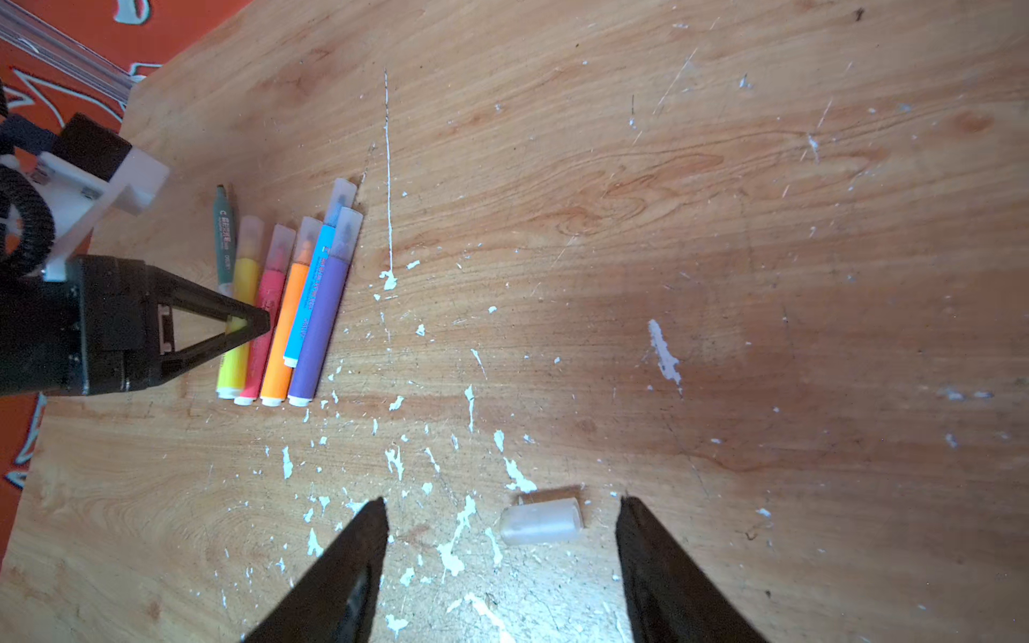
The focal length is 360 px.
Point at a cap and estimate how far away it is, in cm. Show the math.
Pixel: (276, 262)
Opposite edges: (275, 270), (286, 226)
Span in the image = sqrt((286 - 275)^2 + (270 - 226)^2) = 45 px
Actual span ≈ 3.5 cm
Distance = focal length * actual span / span in the image = 360 * 3.5 / 45 = 28.0 cm
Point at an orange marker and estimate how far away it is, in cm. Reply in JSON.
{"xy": [276, 373], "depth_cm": 25.8}
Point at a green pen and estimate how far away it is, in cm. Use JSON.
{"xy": [223, 210], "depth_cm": 34.3}
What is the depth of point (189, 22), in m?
0.49
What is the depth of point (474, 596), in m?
0.18
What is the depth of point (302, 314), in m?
0.26
